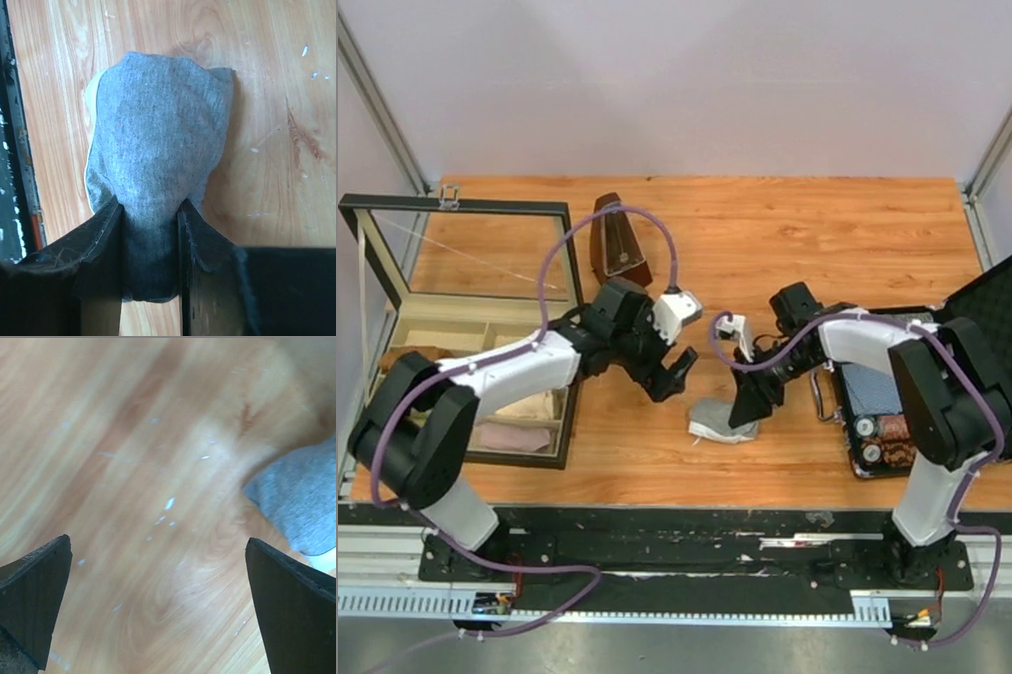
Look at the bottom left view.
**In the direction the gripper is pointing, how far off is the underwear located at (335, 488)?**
The underwear located at (335, 488): 3 centimetres.

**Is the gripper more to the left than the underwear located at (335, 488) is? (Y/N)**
Y

